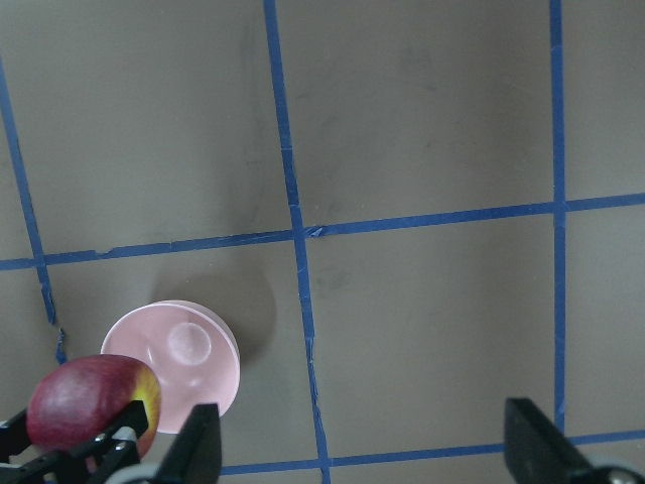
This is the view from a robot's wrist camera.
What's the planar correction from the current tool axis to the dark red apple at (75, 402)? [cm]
17.1 cm left, then 5.7 cm down.
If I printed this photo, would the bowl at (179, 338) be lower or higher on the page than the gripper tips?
Higher.
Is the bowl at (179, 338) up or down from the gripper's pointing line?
Down.
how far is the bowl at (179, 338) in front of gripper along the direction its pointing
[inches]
11.2 in.
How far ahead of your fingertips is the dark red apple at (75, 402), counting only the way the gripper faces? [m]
0.129 m.
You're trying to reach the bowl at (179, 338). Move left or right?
Left.
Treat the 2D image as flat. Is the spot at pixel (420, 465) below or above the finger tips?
Below.
